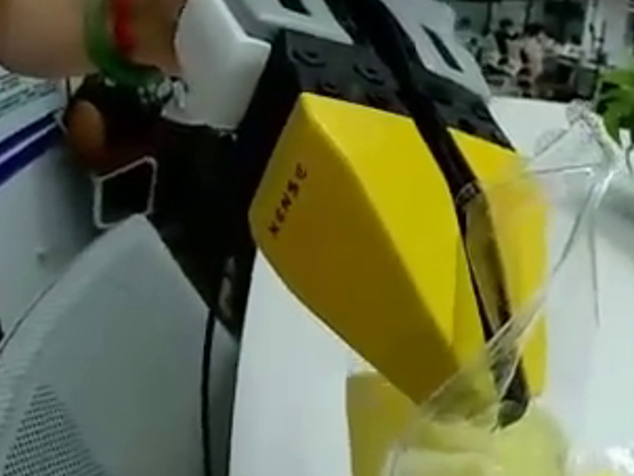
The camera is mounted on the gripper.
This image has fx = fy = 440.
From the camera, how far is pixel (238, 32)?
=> about 7.6 centimeters
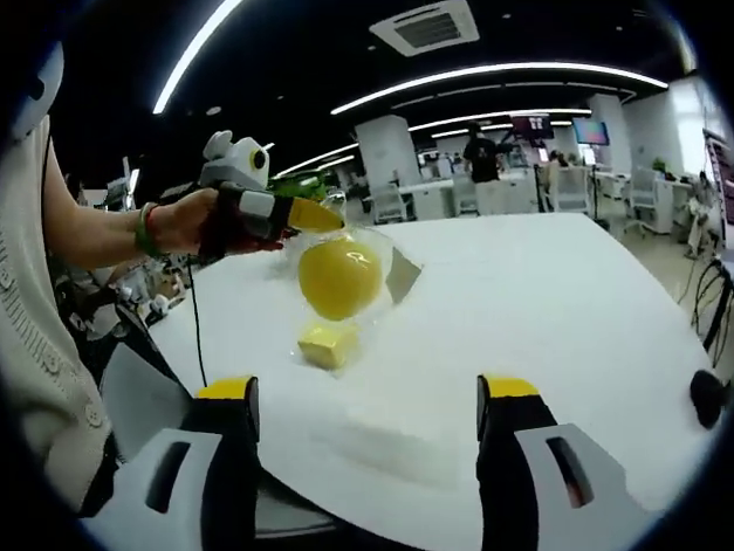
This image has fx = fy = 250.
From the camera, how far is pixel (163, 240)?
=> about 20.5 centimeters
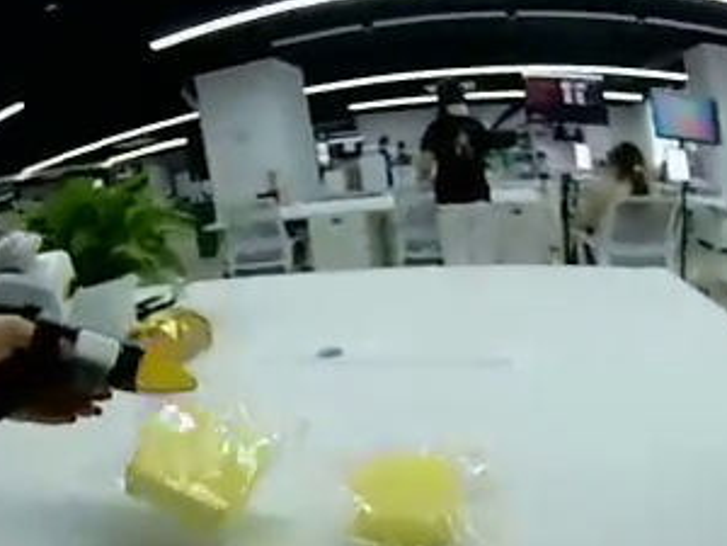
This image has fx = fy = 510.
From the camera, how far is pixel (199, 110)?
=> about 526.6 centimeters
